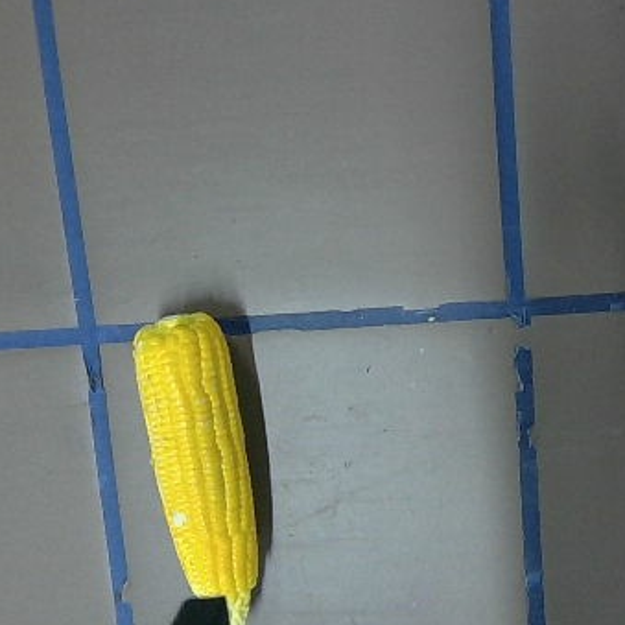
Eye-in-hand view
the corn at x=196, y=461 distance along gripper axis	11.2 inches.
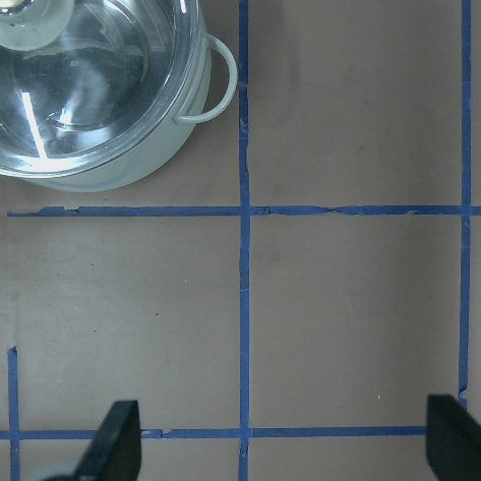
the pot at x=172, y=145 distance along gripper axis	11.5 inches.
